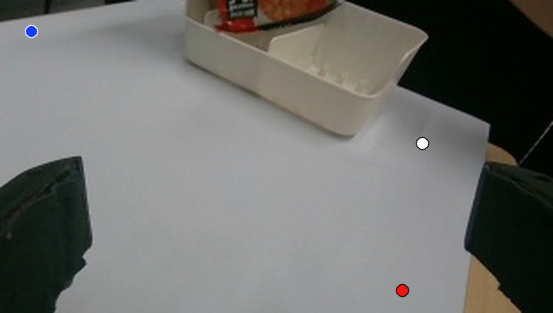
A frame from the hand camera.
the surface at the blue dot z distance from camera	39.2 cm
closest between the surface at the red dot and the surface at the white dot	the surface at the red dot
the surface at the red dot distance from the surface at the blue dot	43.2 cm
